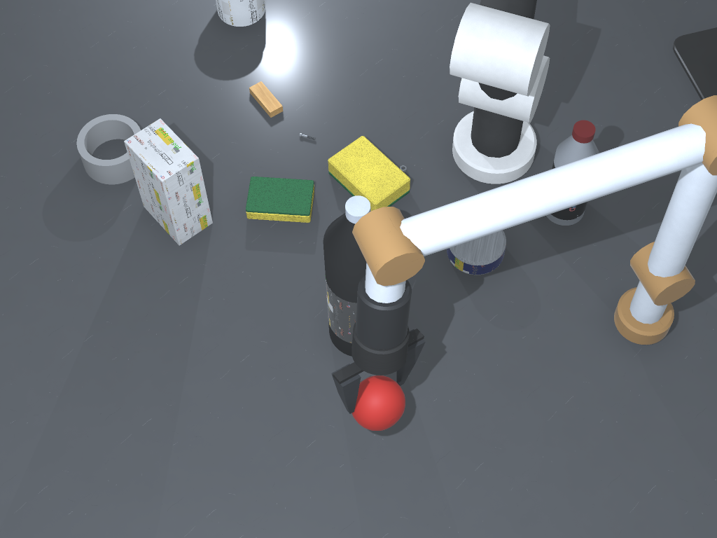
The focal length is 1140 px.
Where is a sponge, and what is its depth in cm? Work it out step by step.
Position in the image: (280, 199)
Endpoints: (247, 197), (312, 201)
Size in the image = sqrt((312 - 247)**2 + (201 - 197)**2) = 65 px
Real size ~ 9.8 cm
Depth = focal length * real size / size in the image = 1140 * 9.8 / 65 = 171.9 cm
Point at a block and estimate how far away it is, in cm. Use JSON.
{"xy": [266, 99], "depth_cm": 181.6}
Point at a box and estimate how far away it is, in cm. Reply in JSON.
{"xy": [169, 181], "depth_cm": 156.1}
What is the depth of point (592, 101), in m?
1.824
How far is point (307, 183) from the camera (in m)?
1.716
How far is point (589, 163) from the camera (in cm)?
123.4
